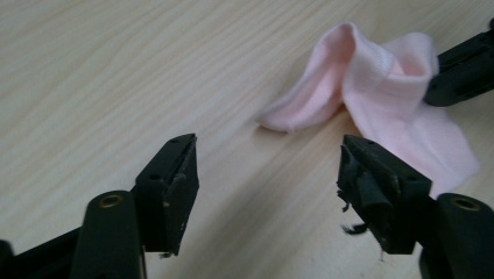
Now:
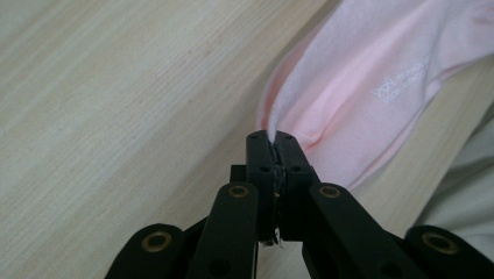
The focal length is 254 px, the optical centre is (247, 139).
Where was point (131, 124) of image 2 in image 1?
out of view
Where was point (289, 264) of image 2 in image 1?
out of view
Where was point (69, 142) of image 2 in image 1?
out of view
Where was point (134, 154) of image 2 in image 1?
out of view
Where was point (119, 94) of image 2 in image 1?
out of view
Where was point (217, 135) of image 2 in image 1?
out of view
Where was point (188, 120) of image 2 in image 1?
out of view
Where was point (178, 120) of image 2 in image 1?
out of view
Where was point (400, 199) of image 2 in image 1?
out of view
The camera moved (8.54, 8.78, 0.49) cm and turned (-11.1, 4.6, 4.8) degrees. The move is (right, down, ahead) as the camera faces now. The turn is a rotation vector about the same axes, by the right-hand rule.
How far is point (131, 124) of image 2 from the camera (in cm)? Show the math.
Same point in image 1: out of view, so can't triangulate
Depth by eye ≈ 13.1 cm
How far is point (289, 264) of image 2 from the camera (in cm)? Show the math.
Same point in image 1: out of view, so can't triangulate
Depth by eye ≈ 12.7 cm
